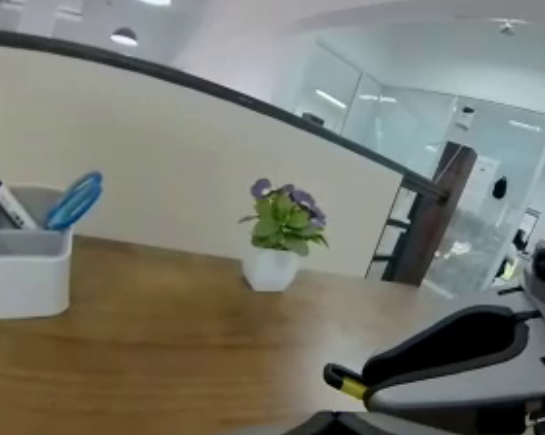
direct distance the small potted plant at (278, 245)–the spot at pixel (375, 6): 2.34 meters
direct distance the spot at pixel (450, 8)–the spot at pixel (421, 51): 2.12 meters
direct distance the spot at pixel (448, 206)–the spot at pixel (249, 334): 1.48 meters
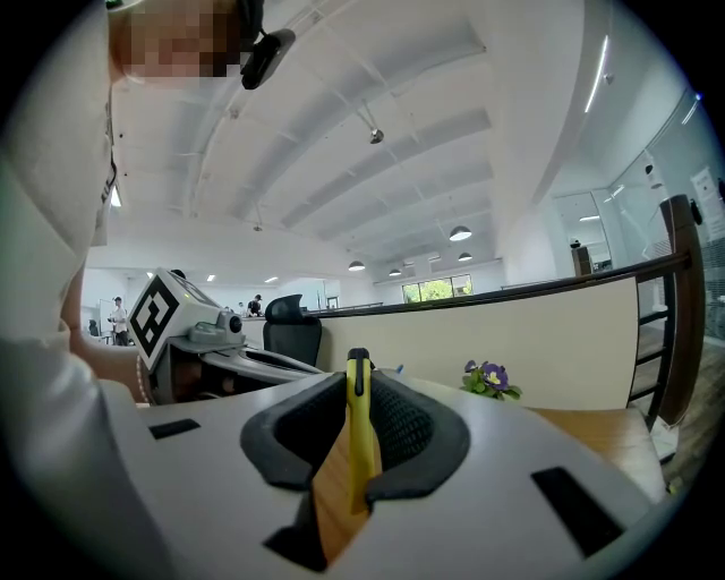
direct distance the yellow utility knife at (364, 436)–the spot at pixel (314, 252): 5.70 meters
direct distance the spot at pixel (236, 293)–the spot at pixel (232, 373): 5.88 meters
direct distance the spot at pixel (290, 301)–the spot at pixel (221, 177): 3.17 meters
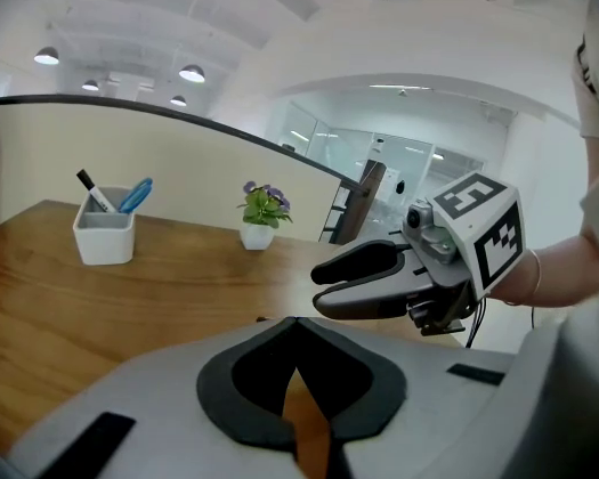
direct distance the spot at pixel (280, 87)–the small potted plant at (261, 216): 2.97 meters
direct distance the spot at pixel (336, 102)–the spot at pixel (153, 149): 4.23 meters
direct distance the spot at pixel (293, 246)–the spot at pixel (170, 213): 0.40 meters
